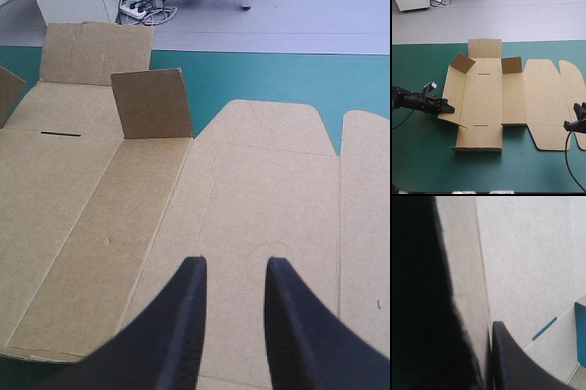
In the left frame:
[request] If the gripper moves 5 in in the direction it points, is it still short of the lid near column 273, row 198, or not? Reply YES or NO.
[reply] YES
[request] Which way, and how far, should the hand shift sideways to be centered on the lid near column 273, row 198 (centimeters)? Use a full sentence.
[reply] The horizontal offset in the image from the tool tip to the lid near column 273, row 198 is 4.5 cm to the right.
